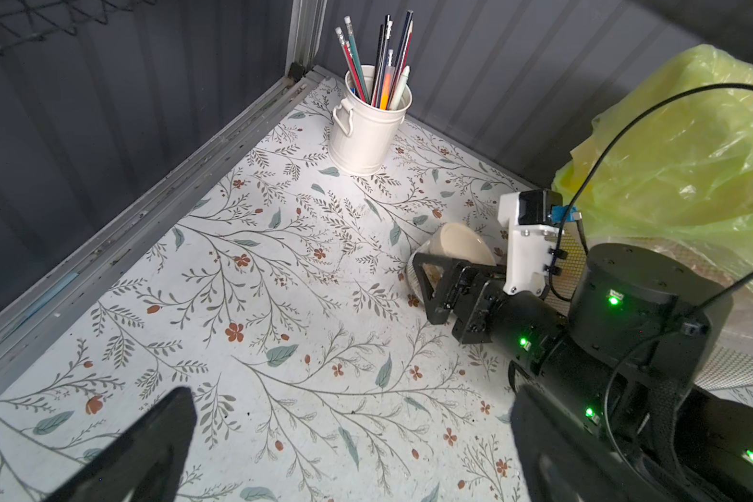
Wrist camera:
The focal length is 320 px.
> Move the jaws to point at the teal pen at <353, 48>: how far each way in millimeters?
3 mm to the right, 84 mm up.
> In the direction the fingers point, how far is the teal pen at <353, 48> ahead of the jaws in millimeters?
~403 mm.
